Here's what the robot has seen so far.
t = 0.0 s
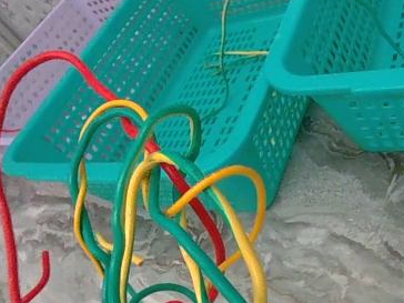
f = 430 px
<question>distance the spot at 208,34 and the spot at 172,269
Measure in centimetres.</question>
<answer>34.1 cm</answer>
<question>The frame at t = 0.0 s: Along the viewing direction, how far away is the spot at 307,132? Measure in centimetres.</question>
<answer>38.4 cm</answer>
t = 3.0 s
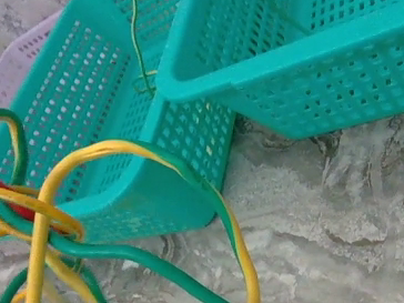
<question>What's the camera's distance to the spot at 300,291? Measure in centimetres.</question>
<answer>25.7 cm</answer>
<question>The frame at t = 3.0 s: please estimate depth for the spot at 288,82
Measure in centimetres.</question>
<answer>23.6 cm</answer>
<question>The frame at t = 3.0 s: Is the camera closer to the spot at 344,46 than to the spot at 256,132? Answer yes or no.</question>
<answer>yes</answer>
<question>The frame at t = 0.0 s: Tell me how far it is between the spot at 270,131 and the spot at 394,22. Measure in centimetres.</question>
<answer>19.0 cm</answer>
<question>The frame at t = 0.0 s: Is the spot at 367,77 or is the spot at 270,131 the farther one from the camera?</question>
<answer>the spot at 270,131</answer>
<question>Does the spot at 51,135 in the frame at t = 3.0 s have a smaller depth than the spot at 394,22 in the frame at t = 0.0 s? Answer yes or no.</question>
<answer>no</answer>
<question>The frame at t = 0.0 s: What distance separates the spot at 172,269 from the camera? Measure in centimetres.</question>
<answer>36.4 cm</answer>
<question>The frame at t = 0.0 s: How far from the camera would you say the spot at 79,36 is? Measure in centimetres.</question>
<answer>77.6 cm</answer>
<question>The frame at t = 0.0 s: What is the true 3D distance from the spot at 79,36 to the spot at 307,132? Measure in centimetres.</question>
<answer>52.4 cm</answer>
